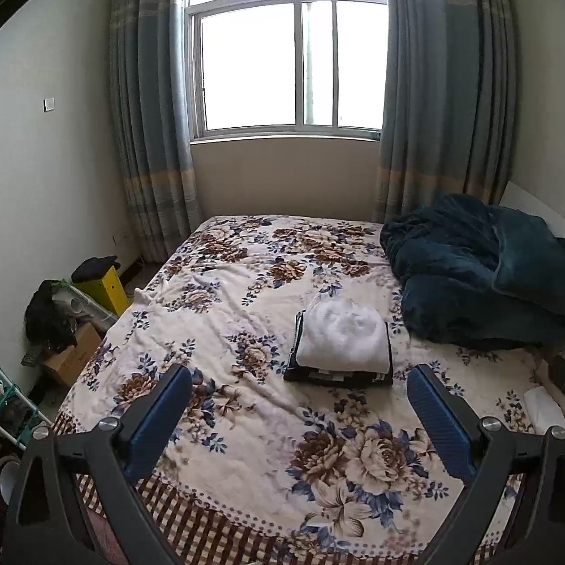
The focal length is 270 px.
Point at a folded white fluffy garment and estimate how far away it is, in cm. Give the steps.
Pixel: (344, 337)
Opposite edges: (302, 329), (388, 343)
Span in the image = sqrt((388 - 302)**2 + (343 - 329)**2) = 87 px
Actual span ~ 26.3 cm
Distance from the camera = focal length * actual span / span in the image = 270 * 26.3 / 87 = 81.6 cm
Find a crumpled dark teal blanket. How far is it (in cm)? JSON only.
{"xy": [484, 269], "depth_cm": 77.3}
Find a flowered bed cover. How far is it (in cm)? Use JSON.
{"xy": [251, 431], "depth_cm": 62.4}
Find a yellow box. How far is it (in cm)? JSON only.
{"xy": [105, 285], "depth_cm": 145.9}
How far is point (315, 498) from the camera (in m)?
0.48
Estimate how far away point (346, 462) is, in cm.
55.0
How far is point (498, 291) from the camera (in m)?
0.70
